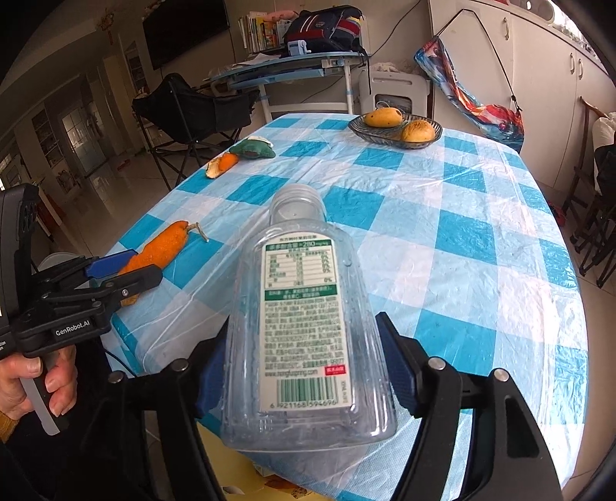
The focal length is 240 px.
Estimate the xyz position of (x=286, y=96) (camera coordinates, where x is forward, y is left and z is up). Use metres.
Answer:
(1.323, 0.142, 1.093)

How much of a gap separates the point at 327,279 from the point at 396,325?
5.8 centimetres

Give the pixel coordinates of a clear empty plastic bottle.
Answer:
[300,328]

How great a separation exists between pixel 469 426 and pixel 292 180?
10.55 inches

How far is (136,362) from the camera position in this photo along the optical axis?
130 mm

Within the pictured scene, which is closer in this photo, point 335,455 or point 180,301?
point 335,455

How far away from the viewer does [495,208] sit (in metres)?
0.179

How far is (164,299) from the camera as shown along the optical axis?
162mm

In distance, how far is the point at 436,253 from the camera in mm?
157

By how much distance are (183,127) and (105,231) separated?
1.118 m

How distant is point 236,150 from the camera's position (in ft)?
0.968

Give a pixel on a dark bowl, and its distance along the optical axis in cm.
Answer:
(396,144), 28.0 cm

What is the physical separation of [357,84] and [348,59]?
0.650 feet

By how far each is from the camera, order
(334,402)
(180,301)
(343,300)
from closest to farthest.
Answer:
1. (334,402)
2. (343,300)
3. (180,301)

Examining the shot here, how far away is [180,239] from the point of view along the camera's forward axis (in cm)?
19.0

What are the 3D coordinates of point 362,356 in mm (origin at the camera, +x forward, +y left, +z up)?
(83, -21, -37)

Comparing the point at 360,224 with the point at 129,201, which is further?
the point at 129,201

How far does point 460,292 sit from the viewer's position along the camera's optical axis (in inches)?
5.15

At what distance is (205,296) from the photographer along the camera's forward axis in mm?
160
